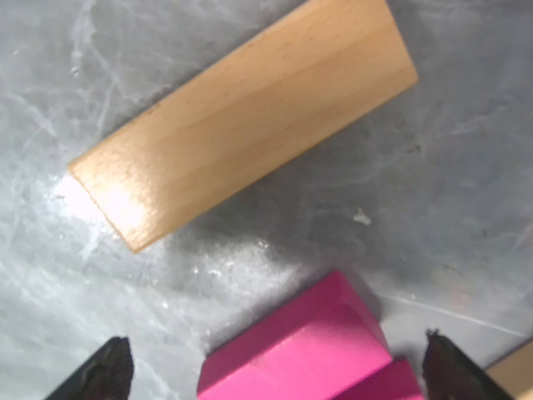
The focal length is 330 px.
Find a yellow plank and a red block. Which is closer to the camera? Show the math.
Yellow plank: at (327, 63), depth ≈ 8.2 cm
Red block: at (310, 350), depth ≈ 10.7 cm
Comparison: 8.2 < 10.7
Closer to the camera: yellow plank
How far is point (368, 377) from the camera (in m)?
0.123
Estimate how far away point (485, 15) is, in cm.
9.2
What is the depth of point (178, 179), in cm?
9.1
